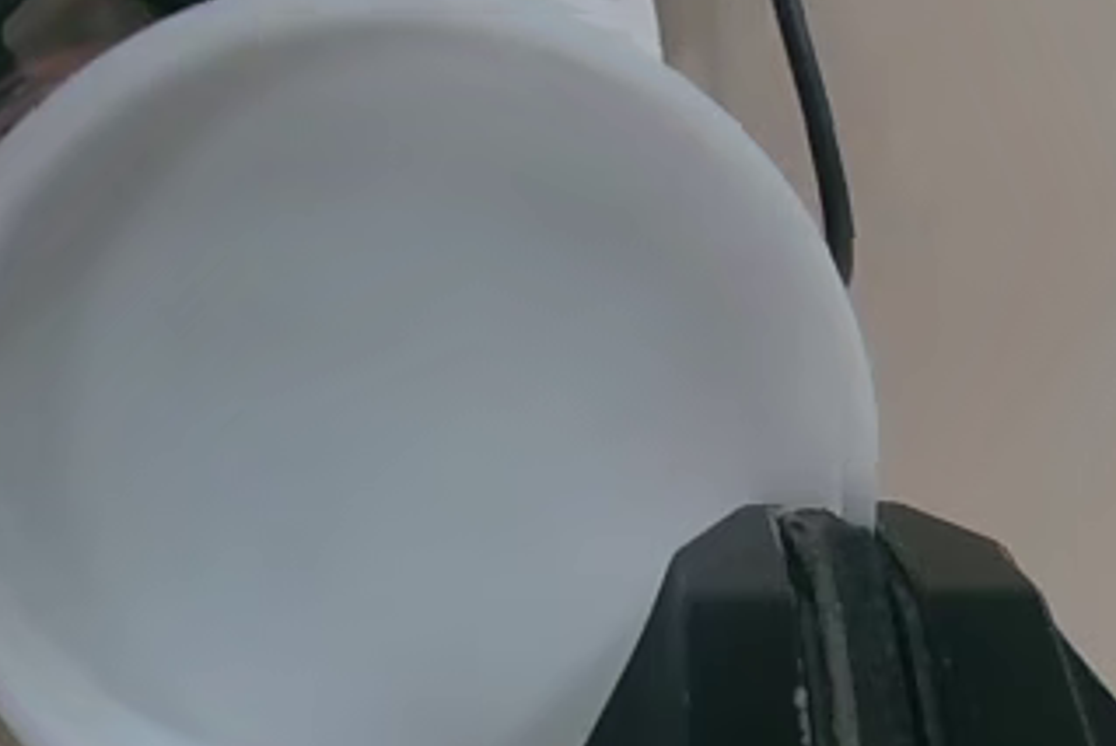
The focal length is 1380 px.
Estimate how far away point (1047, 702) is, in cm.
6.9
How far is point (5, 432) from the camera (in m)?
0.09
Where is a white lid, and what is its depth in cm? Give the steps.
Position in the image: (344, 351)
Endpoints: (22, 742), (683, 81)
Size in pixels = sqrt((683 - 22)^2 + (742 - 81)^2) = 935 px
True size ≈ 6.3 cm
Distance from the camera = focal length * true size / size in pixels = 1380 * 6.3 / 935 = 9.3 cm
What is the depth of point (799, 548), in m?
0.08
